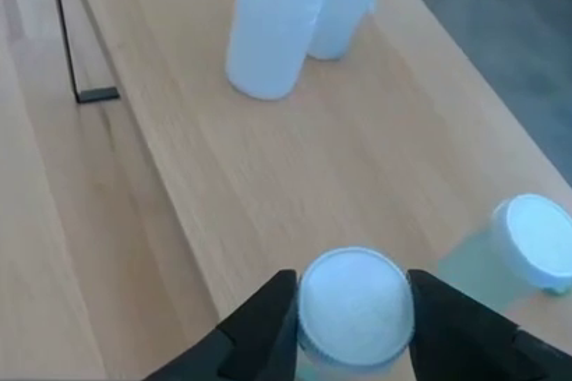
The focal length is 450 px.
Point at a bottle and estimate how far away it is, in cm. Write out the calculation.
Pixel: (349, 311)
Edges: (354, 378), (356, 248)
Size in the image = √((356 − 354)² + (378 − 248)²) = 130 px
True size ≈ 2.9 cm
Distance = focal length × true size / size in the image = 450 × 2.9 / 130 = 10.0 cm
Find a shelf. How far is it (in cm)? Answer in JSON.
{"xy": [278, 179], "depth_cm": 18.4}
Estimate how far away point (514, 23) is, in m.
2.33
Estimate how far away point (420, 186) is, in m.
0.20
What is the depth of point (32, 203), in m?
0.30
